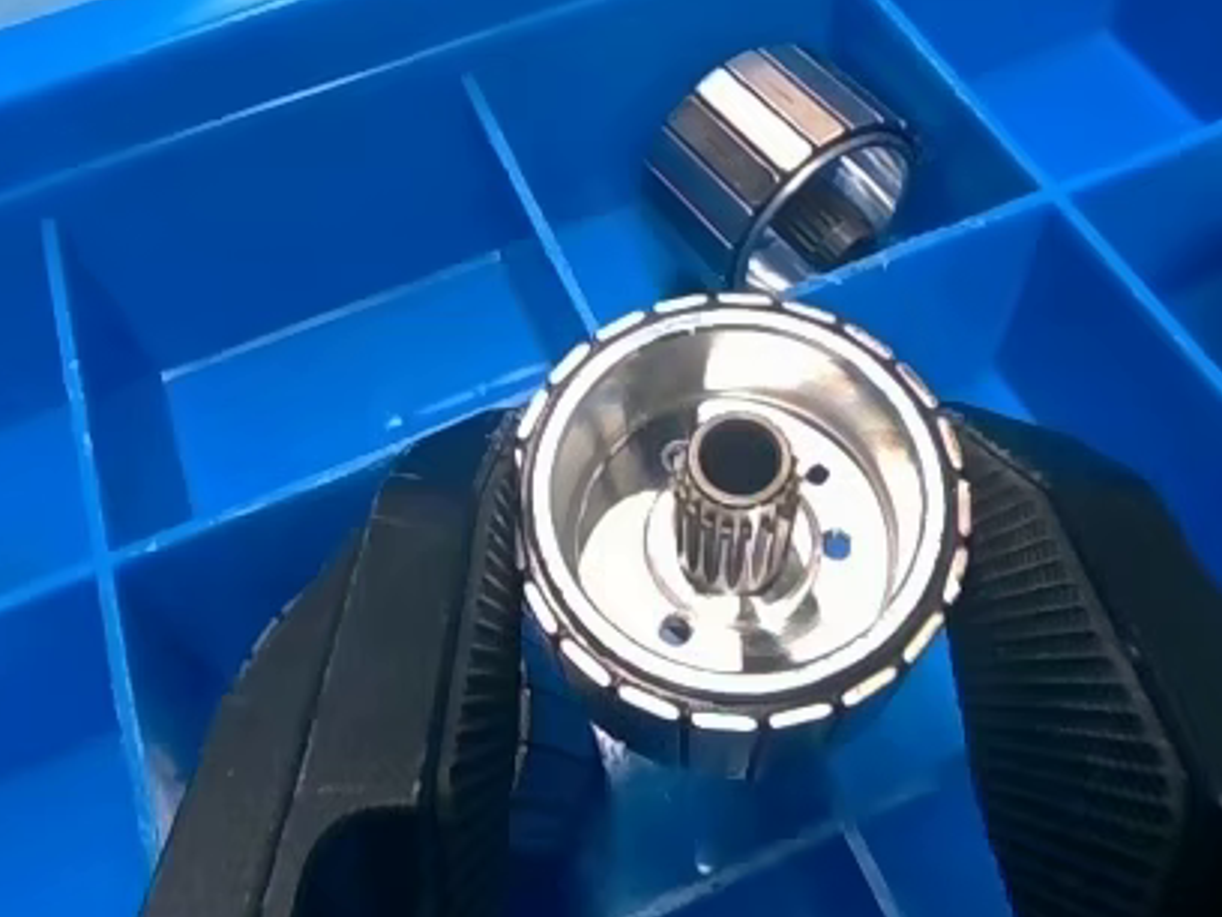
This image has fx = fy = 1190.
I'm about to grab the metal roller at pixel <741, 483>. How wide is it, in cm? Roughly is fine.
3
